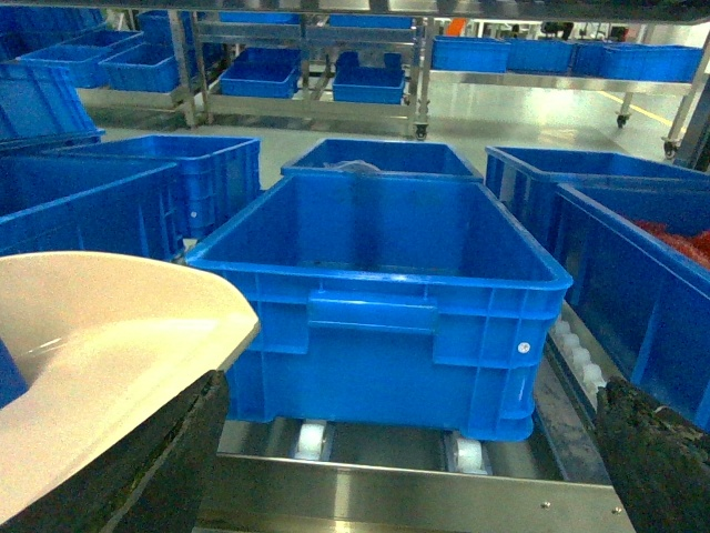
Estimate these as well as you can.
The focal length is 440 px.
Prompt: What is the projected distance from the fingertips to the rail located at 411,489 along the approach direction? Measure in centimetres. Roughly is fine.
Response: 15 cm.

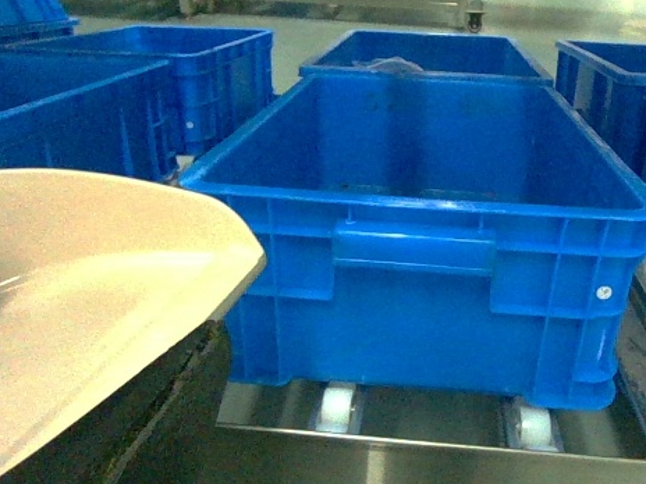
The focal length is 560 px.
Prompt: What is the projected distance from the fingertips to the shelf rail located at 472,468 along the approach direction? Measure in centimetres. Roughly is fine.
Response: 15 cm.

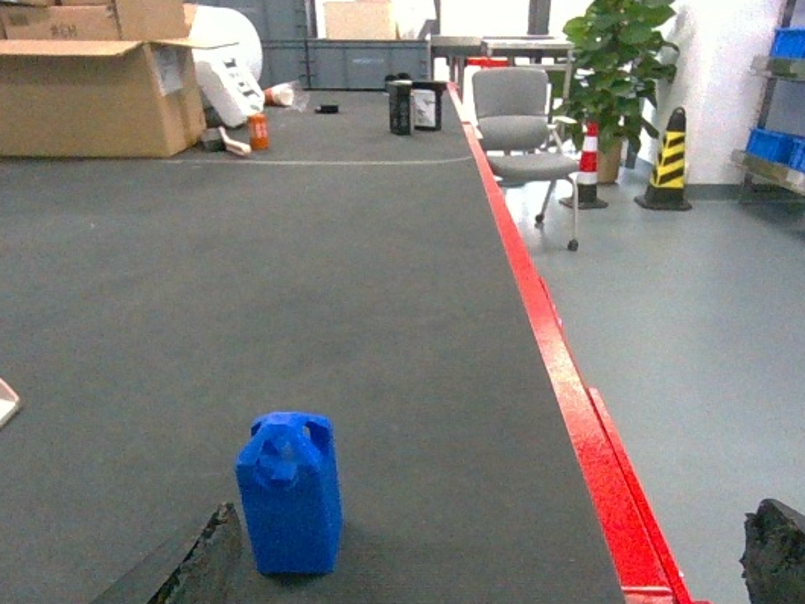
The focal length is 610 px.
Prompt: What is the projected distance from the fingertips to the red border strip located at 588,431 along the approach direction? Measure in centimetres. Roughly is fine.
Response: 32 cm.

